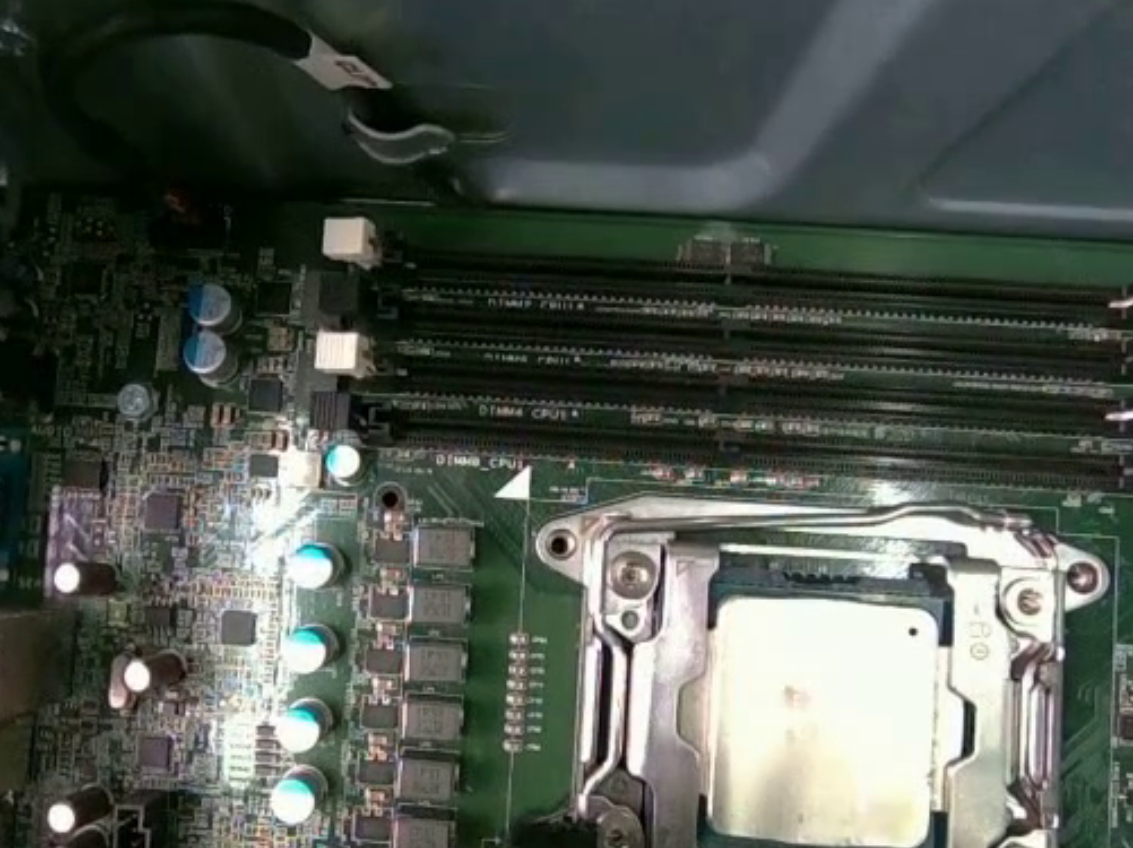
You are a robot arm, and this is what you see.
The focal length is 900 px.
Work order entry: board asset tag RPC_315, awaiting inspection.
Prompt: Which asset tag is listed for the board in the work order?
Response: The listed asset tag is RPC_315.

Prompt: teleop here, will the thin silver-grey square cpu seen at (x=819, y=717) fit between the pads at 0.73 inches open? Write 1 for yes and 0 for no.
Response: 0

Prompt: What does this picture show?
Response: It shows a close view of a green computer motherboard with a processor in its socket and a row of empty-looking memory slots, mounted in a metal case.

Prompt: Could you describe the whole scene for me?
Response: A green motherboard sits inside a grey metal case, with a silver processor held in a metal socket frame at the lower right. Above the processor are long black memory slots with black and white end clips, and the left side is crowded with capacitors and small chips. A dark cable with a white label lies near the top left, and bright light reflects off parts of the board.

